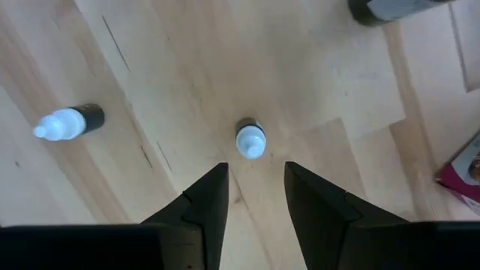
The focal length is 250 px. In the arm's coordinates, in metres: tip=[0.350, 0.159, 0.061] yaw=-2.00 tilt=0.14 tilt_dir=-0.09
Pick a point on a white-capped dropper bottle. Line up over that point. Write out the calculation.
White-capped dropper bottle: at (250, 140)
Spot straight below the gripper: (259, 156)
Offset right in the image: about -0.006 m
Offset up in the image: about 0.008 m
Image right, in the arm's axes = (cos(yaw), sin(yaw)) = (cos(-2.00), sin(-2.00)) = (-0.416, -0.909)
Image up, in the arm's axes = (-sin(yaw), cos(yaw)) = (0.909, -0.416)
Move = offset right * image right + offset up * image up = -0.006 * (-0.416, -0.909) + 0.008 * (0.909, -0.416) = (0.010, 0.002) m
New position = tip + move = (0.350, 0.159) + (0.010, 0.002) = (0.360, 0.161) m
Length of the move = sqrt(0.010^2 + 0.002^2) = 0.010 m
Lined up before moving (within 0.02 m)? 0.010 < 0.02, so yes
